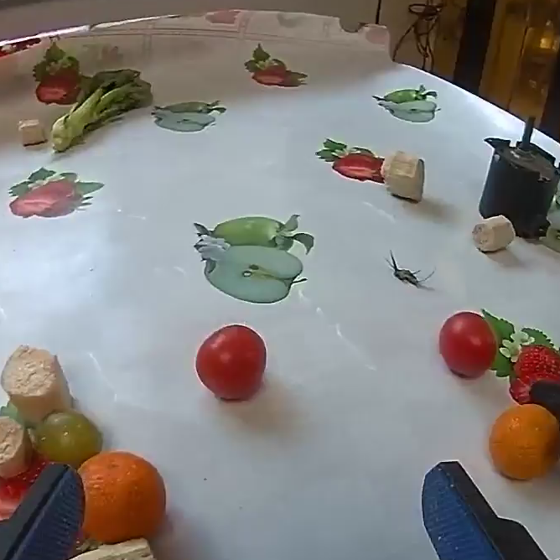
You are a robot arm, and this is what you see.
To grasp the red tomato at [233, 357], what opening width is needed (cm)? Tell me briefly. About 2.9 cm, judging by the image.
